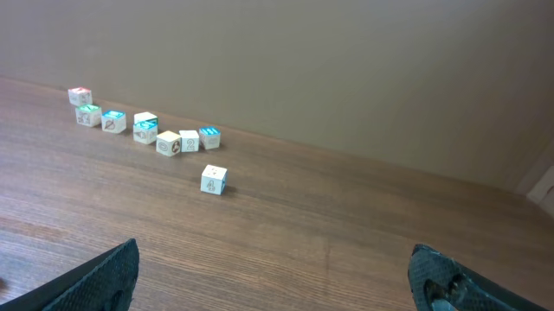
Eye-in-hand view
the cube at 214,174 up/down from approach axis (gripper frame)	Down 120 millimeters.
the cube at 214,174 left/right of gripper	Left.
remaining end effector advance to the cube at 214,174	281 millimeters.
